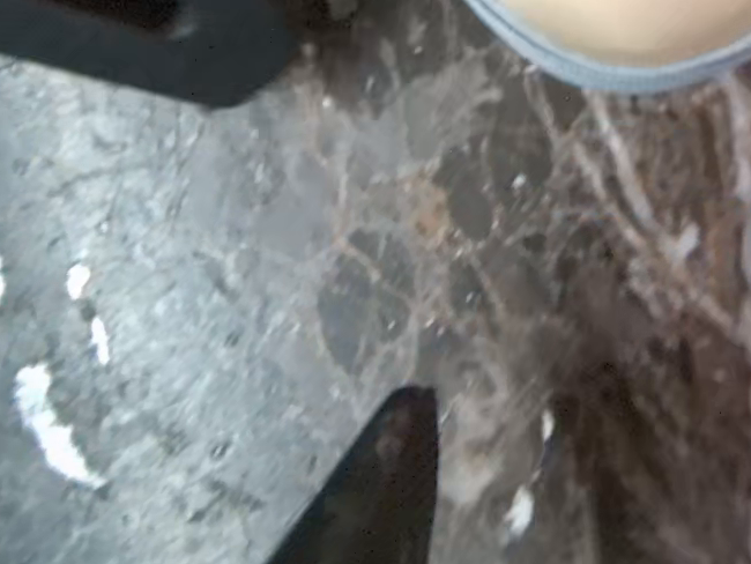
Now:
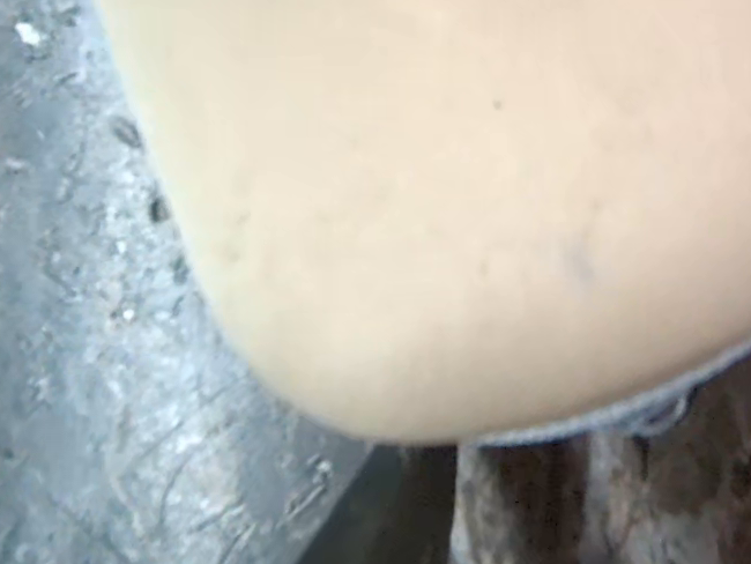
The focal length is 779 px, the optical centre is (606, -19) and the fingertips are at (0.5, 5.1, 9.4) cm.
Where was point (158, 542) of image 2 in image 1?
[392, 281]
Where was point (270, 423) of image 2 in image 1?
[466, 158]
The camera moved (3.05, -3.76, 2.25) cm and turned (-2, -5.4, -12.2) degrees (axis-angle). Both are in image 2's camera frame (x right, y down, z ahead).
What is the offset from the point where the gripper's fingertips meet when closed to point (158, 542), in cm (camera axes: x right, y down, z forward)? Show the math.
In image 1: (392, 281)
Lens distortion: small
With the camera's turn undone = (392, 281) rotated by (2, 5.4, 12.2) degrees = (418, 201)
Parallax in y = 201 - 542 = -341 px
Pixels from centre = 201 - (-19) = 220 px
Depth = (focal length * move down - pixels from centre * move ahead) / parallax = (779 * (-3.76) - 220 * 2.25) / (-341) = (-2929.04 - 495) / (-341) = -3424.04 / (-341) = 10.0 cm
Right of the camera ~ -5.8 cm
Down from the camera ~ 6.7 cm
Offset = (right, down, depth) - fingertips = (-5.8, 6.7, 10.0) - (0.5, 5.1, 9.4) = (-6.3, 1.6, 0.6) cm
If I closed now, would that point be between the fingertips? no
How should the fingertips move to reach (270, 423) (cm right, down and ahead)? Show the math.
In image 1: (466, 158)
Lens distortion: small
With the camera's turn undone = (466, 158) rotated by (2, 5.4, 12.2) degrees = (510, 102)
Parallax in y = 102 - 423 = -321 px
Pixels from centre = 102 - (-19) = 121 px
Depth = (focal length * move down - pixels from centre * move ahead) / parallax = (779 * (-3.76) - 121 * 2.25) / (-321) = (-2929.04 - 272.25) / (-321) = -3201.29 / (-321) = 10.0 cm
Right of the camera ~ -4.3 cm
Down from the camera ~ 5.3 cm
Offset = (right, down, depth) - fingertips = (-4.3, 5.3, 10.0) - (0.5, 5.1, 9.4) = (-4.8, 0.2, 0.6) cm
If I closed now, would that point be between the fingertips? maybe
